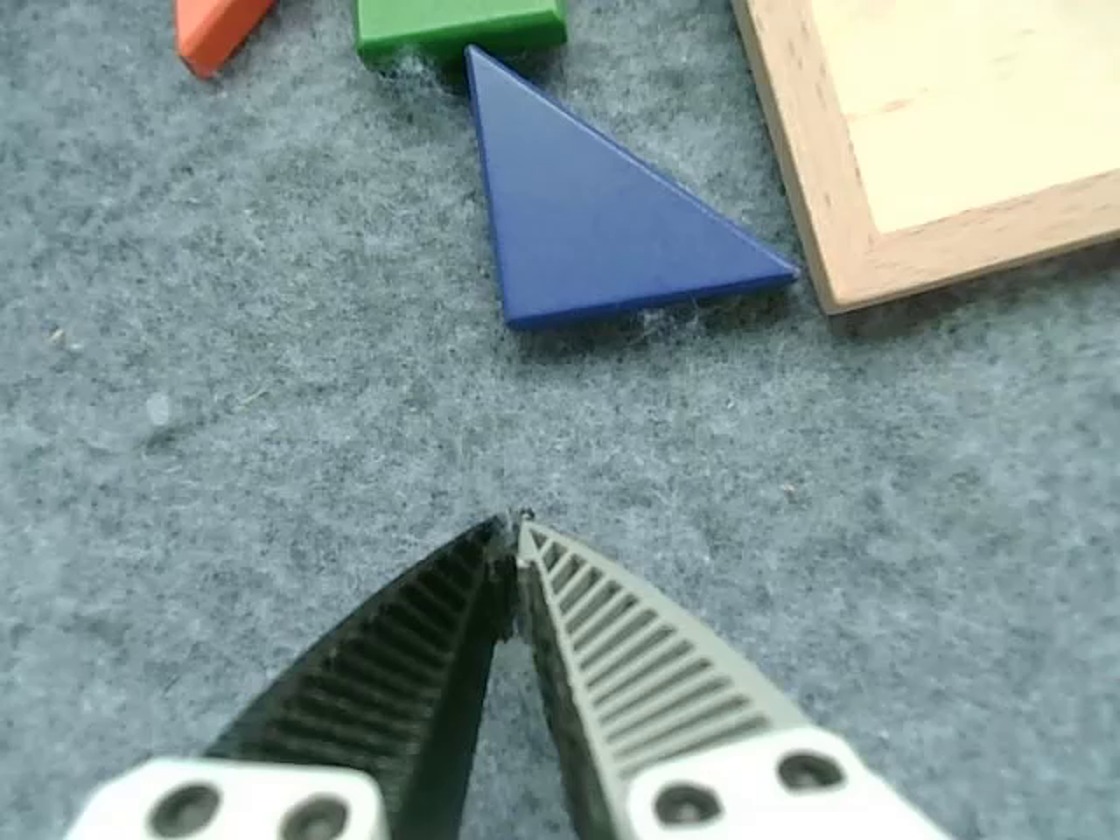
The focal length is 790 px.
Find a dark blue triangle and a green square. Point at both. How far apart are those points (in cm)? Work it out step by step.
Dark blue triangle: pixel (595, 219), depth ≈ 12.6 cm
Green square: pixel (457, 27), depth ≈ 13.0 cm
Difference in the image plane ≈ 3.9 cm
Depth difference = 13.0 - 12.6 = 0.4 cm
Total distance = sqrt(difference in the image plane^2 + depth difference^2) = sqrt(3.9^2 + 0.4^2) = 3.9 cm
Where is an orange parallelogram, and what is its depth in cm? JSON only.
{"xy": [216, 27], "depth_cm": 13.6}
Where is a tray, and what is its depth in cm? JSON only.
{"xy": [819, 177], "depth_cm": 12.4}
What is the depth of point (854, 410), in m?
0.13
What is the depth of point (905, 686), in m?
0.13
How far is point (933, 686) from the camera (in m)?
0.13
